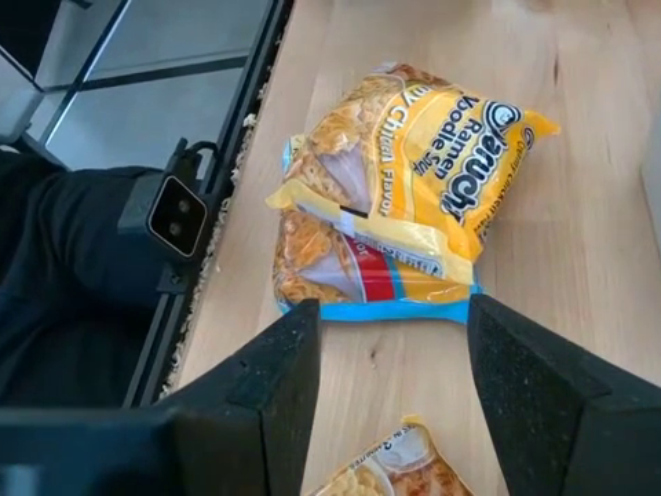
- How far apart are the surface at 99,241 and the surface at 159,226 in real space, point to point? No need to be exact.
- 8 inches
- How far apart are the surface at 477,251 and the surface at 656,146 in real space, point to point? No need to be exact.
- 4 inches
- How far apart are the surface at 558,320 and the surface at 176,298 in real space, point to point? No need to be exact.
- 9 inches
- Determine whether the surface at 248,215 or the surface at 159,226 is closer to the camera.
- the surface at 159,226
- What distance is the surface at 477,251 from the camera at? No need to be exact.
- 8 inches
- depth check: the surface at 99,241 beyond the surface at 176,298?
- yes
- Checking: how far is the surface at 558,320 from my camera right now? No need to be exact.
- 9 inches
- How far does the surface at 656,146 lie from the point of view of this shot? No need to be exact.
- 9 inches
